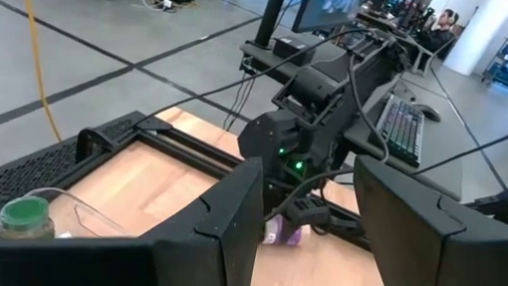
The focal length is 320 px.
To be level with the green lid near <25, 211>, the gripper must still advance 20.7 centimetres.
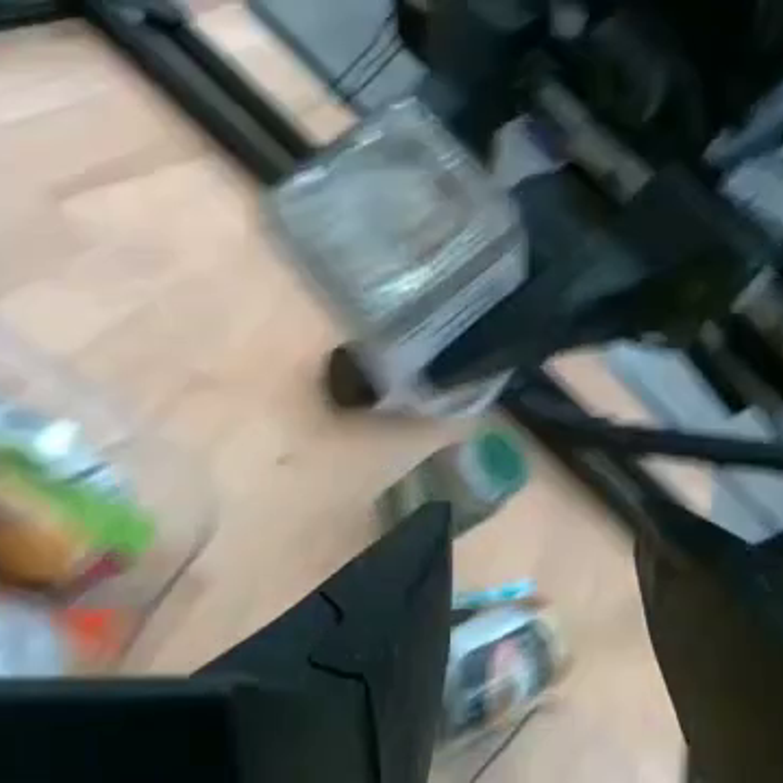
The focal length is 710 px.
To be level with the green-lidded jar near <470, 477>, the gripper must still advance 26.8 centimetres.
